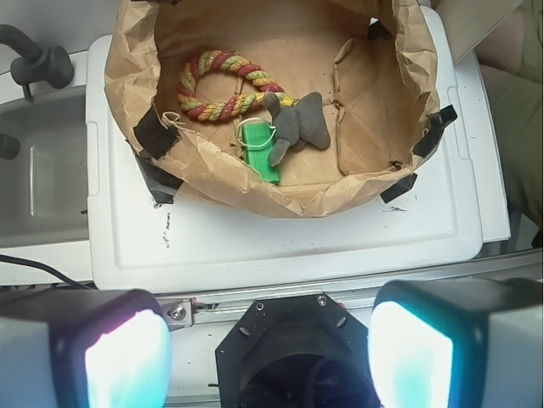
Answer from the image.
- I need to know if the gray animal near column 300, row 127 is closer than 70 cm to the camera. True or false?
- True
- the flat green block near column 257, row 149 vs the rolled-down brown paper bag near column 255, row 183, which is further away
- Looks like the flat green block.
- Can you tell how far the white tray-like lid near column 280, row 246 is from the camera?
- Its depth is about 28.0 cm.
